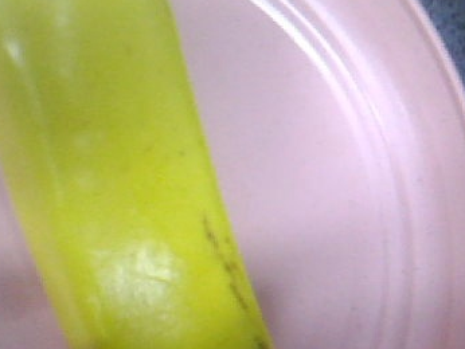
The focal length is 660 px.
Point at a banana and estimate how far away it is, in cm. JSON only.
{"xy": [71, 47], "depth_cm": 11.5}
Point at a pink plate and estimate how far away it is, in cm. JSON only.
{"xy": [346, 145], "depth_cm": 18.3}
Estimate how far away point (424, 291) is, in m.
0.183
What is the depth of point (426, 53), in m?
0.176
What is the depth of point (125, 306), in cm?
11.8
